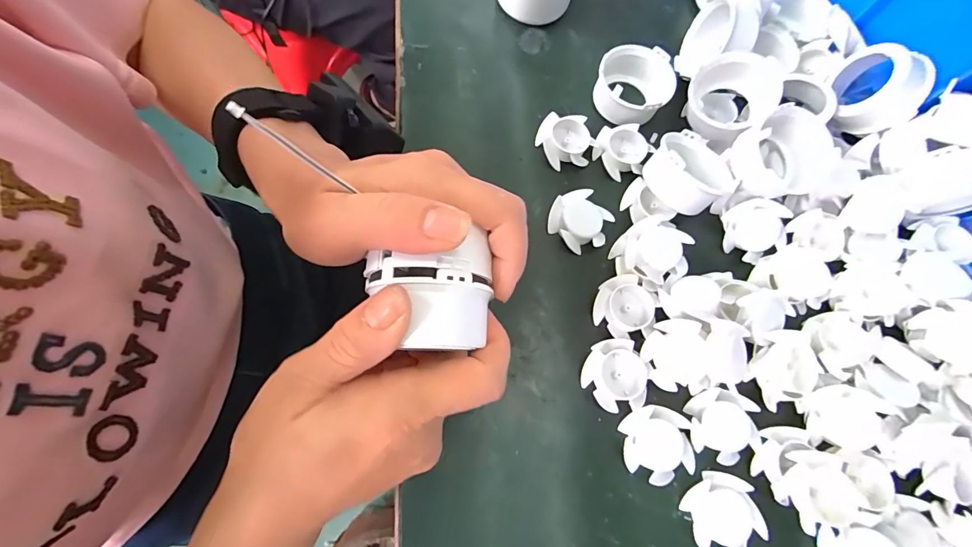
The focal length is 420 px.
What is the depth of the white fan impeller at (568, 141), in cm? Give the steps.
Edge pixels: (534, 140), (594, 140)
Actual size ≈ 4.1 cm
Apparent size = 594 − 534 = 60 px
Depth = focal length × actual size / apparent size = 420 × 4.1 / 60 = 28.7 cm
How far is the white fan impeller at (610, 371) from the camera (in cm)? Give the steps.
Edge pixels: (614, 338), (614, 413)
Actual size ≈ 4.4 cm
Apparent size = 413 − 338 = 75 px
Depth = focal length × actual size / apparent size = 420 × 4.4 / 75 = 24.6 cm
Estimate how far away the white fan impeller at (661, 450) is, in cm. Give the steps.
Edge pixels: (656, 405), (656, 486)
Actual size ≈ 4.6 cm
Apparent size = 486 − 405 = 81 px
Depth = focal length × actual size / apparent size = 420 × 4.6 / 81 = 23.9 cm
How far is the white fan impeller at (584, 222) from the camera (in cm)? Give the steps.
Edge pixels: (553, 202), (605, 242)
Actual size ≈ 4.3 cm
Apparent size = √((605 − 553)² + (242 − 202)²) = 66 px
Depth = focal length × actual size / apparent size = 420 × 4.3 / 66 = 27.4 cm
